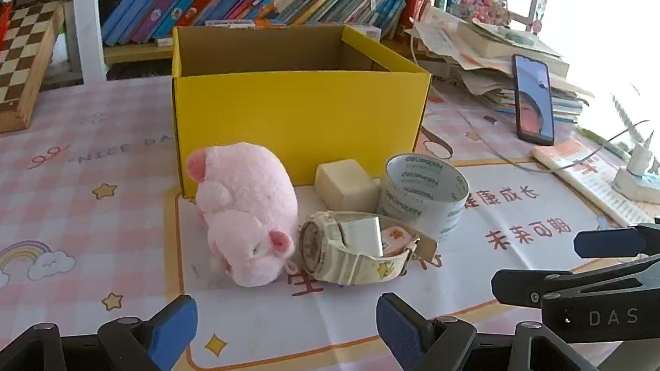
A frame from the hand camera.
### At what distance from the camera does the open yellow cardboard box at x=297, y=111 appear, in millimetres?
321 mm

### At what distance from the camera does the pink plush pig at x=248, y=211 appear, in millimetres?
253 mm

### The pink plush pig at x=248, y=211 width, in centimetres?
6.6 cm

